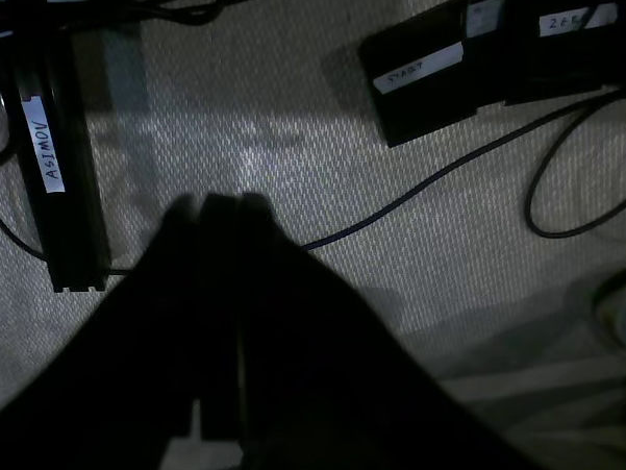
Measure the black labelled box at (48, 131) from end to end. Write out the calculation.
Real size ≈ 22.5 cm
Endpoints: (31, 40), (79, 290)
Size in pixels = sqrt((79 - 31)^2 + (290 - 40)^2) = 255 px
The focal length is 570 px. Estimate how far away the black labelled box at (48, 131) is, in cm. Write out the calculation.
Depth = focal length * real size / size in pixels = 570 * 22.5 / 255 = 50.3 cm
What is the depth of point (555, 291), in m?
0.720
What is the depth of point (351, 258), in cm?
67.2
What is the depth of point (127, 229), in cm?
62.9
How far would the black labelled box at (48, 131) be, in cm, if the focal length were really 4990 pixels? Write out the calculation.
Depth = focal length * real size / size in pixels = 4990 * 22.5 / 255 = 440.3 cm
